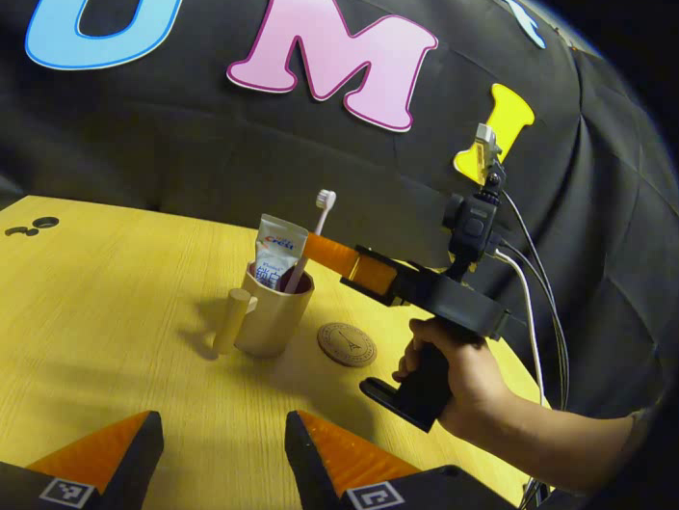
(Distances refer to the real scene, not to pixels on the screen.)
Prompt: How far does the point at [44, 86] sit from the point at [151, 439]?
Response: about 64.3 cm

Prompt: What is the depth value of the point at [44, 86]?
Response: about 27.8 cm

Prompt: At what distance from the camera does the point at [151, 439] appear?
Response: about 9.4 cm

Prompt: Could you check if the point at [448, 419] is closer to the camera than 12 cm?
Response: no

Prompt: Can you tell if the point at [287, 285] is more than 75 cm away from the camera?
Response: no

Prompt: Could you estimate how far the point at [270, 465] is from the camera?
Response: about 21.4 cm

